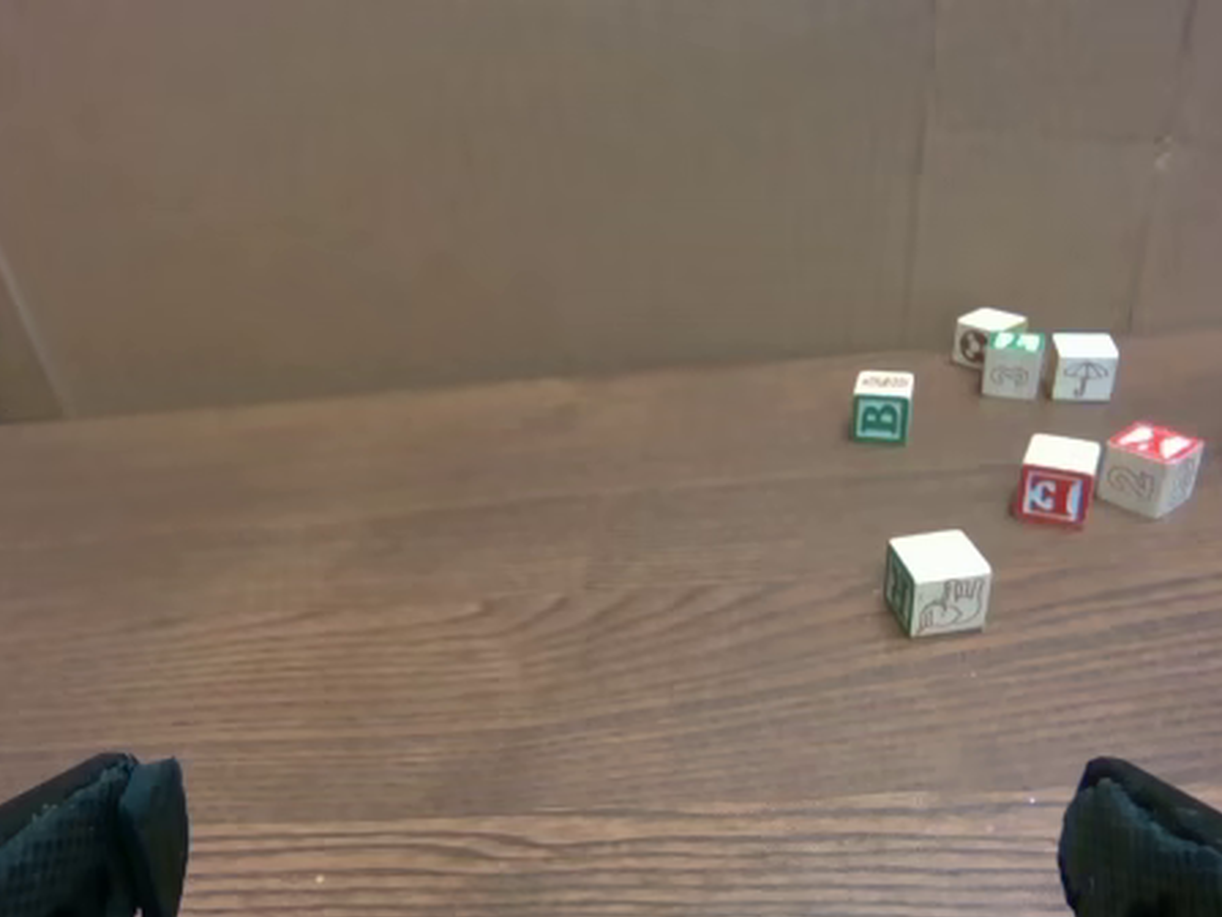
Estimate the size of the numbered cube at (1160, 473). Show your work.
Actual size ~ 4.1 cm
Edges: (1105, 455), (1193, 484)
Apparent size = sqrt((1193 - 1105)**2 + (484 - 455)**2) = 93 px
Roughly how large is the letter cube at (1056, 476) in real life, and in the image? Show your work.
Actual size ~ 3.9 cm
Edges: (1048, 521), (1064, 438)
Apparent size = sqrt((1064 - 1048)**2 + (521 - 438)**2) = 85 px
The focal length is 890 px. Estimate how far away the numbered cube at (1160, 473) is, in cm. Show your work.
Distance = focal length * actual size / apparent size = 890 * 4.1 / 93 = 39.2 cm
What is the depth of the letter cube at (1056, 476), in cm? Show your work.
Distance = focal length * actual size / apparent size = 890 * 3.9 / 85 = 40.8 cm
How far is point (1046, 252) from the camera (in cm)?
56.4
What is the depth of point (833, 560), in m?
0.403
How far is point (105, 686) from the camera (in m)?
0.382
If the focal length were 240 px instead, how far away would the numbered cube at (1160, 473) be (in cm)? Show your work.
Distance = focal length * actual size / apparent size = 240 * 4.1 / 93 = 10.6 cm
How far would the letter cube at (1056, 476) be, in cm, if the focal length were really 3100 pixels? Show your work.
Distance = focal length * actual size / apparent size = 3100 * 3.9 / 85 = 142.2 cm
